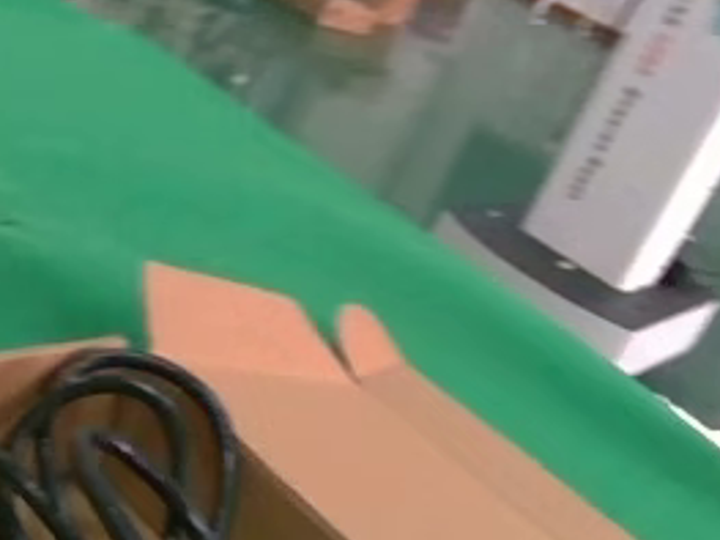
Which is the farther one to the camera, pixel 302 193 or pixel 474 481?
pixel 302 193

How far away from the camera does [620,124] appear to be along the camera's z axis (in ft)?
7.814

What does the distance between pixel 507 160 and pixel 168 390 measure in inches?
152.16

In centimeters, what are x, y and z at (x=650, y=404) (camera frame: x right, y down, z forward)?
(16.7, 7.8, 64.8)

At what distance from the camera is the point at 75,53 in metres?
0.799

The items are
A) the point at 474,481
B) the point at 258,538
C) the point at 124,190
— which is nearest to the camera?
the point at 258,538

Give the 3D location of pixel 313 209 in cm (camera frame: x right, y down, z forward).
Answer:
(-3.2, -4.0, 72.0)

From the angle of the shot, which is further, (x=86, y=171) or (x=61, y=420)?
(x=86, y=171)

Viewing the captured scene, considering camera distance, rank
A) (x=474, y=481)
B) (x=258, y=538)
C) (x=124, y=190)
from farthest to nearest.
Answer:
(x=124, y=190)
(x=474, y=481)
(x=258, y=538)

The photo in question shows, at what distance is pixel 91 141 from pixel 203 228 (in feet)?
0.350

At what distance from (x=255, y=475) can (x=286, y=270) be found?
0.273m

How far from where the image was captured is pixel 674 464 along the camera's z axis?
60.4 cm

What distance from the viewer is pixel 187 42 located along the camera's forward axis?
4003 millimetres

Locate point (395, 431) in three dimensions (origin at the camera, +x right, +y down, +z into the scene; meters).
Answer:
(0.015, 0.075, 0.508)

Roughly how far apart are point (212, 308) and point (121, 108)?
336 mm

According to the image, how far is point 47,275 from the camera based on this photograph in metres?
0.492

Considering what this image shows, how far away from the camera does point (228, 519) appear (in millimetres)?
342

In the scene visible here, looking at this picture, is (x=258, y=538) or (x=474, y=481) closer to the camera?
(x=258, y=538)

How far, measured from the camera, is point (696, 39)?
228.0 centimetres

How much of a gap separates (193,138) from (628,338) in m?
1.671

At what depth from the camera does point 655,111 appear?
234.0 centimetres

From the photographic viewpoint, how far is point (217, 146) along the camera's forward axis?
2.471 feet

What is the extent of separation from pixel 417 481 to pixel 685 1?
6.670ft
